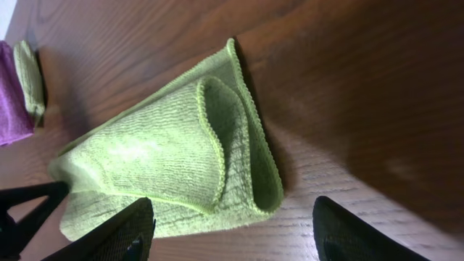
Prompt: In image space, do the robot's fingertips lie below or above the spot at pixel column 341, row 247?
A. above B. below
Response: A

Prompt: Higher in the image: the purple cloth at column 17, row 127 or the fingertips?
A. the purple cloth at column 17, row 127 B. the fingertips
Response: A

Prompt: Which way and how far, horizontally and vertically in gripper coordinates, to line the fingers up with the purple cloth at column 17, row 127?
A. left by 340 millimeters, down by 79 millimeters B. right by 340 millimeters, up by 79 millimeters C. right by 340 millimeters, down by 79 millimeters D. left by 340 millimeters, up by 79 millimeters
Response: A

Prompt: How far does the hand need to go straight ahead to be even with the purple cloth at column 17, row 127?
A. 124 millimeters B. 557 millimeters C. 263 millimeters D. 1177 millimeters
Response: C

